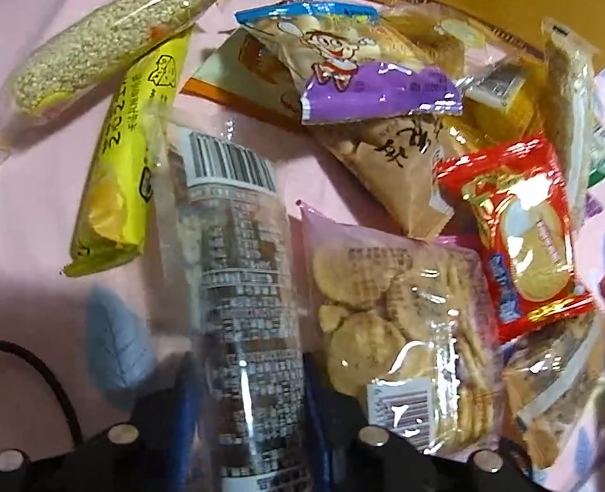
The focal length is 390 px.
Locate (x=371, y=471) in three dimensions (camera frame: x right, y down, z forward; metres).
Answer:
(0.016, 0.047, 0.071)

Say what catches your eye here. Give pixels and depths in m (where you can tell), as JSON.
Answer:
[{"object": "cookie bag", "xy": [404, 331], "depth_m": 0.117}, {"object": "long clear pack", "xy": [241, 305]}, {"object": "yellow bar", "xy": [128, 161], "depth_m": 0.118}]

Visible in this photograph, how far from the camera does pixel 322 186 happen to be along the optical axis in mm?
159

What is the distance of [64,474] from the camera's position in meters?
0.06

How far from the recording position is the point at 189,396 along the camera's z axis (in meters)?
0.09

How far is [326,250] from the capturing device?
0.13 m

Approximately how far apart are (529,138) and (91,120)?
0.20 metres

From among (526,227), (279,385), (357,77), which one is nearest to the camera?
(279,385)

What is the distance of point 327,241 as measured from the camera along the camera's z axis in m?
0.13

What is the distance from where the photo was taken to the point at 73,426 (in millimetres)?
105

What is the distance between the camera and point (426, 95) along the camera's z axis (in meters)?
0.13

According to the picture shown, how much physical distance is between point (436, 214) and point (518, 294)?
4.8cm

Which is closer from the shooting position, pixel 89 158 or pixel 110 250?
pixel 110 250

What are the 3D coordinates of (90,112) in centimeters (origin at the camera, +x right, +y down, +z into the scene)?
(-9.1, -6.1, 14.4)

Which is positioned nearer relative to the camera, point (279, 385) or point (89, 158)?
point (279, 385)

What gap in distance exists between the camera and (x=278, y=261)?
0.11 m

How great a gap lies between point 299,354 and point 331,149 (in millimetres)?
87

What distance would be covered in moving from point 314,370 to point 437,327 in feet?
0.14
